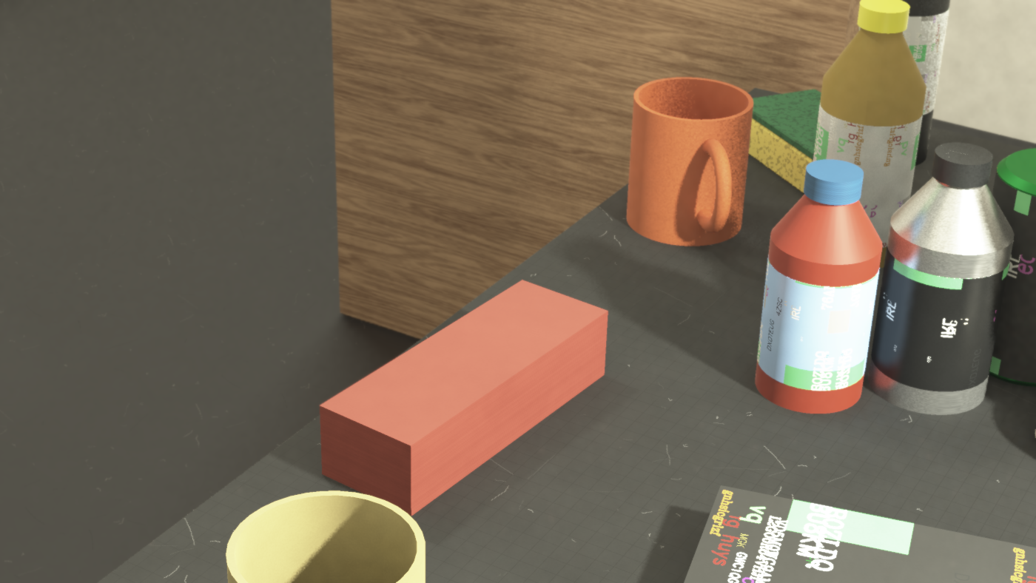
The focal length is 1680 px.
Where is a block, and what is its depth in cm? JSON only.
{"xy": [462, 395], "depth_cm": 85.0}
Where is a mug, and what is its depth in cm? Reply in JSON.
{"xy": [688, 160], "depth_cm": 107.1}
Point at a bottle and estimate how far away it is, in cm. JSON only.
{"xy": [875, 111], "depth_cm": 102.4}
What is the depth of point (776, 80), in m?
2.072
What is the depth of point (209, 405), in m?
2.381
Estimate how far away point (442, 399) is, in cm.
84.6
